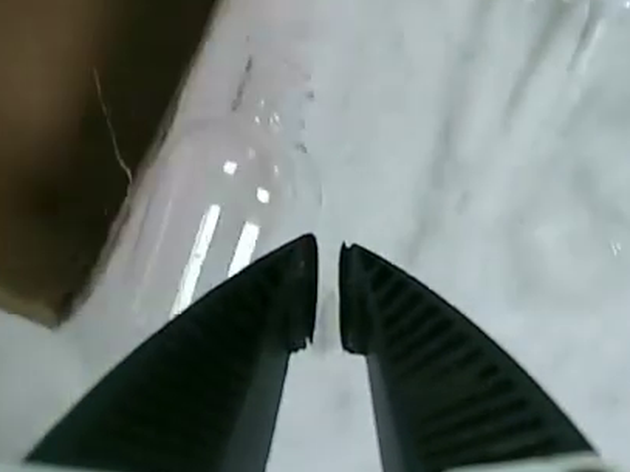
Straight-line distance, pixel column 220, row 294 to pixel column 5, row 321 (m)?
Approximately 0.113 m.
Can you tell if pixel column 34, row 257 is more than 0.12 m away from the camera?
Yes.
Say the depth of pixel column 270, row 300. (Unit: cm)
Approximately 12.1 cm.
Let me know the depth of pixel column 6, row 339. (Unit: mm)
Approximately 209 mm.
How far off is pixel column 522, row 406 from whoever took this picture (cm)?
Approximately 9.5 cm.
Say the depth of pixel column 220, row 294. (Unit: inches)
Approximately 4.8 in.
